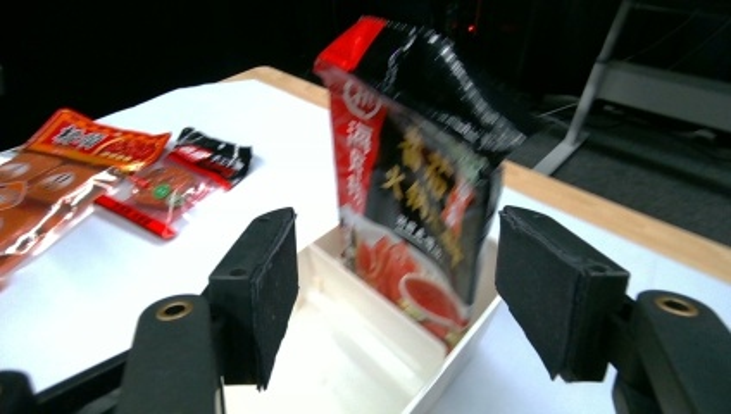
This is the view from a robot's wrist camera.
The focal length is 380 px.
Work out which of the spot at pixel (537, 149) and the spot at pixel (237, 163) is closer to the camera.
spot at pixel (237, 163)
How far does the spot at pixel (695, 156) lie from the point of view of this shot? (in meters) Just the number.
1.61
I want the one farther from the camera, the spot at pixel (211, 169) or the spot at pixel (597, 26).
spot at pixel (597, 26)
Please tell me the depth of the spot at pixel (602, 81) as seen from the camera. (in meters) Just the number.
1.46
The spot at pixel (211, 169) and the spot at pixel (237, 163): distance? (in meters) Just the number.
0.03
